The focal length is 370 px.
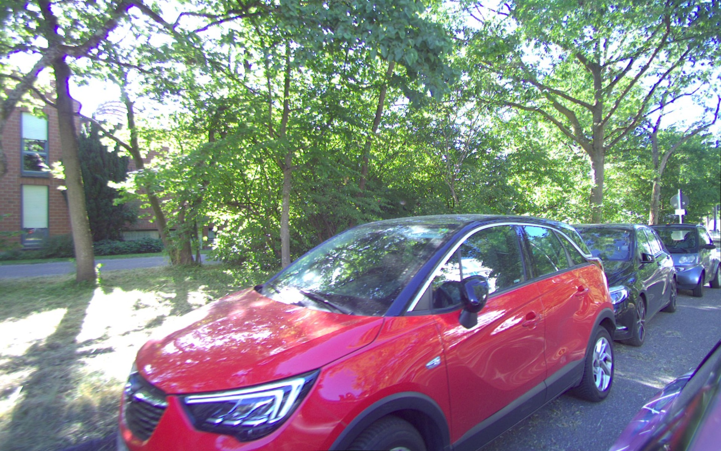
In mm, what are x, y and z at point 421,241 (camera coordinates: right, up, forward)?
(419, -121, 2369)

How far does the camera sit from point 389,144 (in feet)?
37.7

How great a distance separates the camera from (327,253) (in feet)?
9.17

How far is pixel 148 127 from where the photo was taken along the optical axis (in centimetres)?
1106

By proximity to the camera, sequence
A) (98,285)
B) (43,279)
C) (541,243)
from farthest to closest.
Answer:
(43,279), (98,285), (541,243)

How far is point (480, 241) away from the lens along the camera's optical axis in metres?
2.43

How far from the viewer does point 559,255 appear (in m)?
3.13

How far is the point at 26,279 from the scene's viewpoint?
8.34 m

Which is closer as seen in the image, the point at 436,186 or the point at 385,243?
the point at 385,243

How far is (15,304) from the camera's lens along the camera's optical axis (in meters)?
5.67

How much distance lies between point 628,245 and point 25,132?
1969 cm

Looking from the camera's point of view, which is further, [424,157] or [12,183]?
[12,183]

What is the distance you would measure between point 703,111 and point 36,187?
33.3m

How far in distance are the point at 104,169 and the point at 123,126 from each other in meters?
4.80

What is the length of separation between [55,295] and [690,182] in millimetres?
37105

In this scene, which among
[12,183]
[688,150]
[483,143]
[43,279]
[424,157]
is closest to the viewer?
[43,279]

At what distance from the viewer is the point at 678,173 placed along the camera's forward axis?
27.7m

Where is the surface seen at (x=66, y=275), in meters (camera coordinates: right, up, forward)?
(-7.18, -1.30, 9.25)

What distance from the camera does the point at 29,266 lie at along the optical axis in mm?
11380

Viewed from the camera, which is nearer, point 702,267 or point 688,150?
point 702,267

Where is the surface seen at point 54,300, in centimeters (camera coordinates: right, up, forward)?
(-499, -127, 617)

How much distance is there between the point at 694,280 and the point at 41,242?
2075cm

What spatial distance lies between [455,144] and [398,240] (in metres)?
10.1
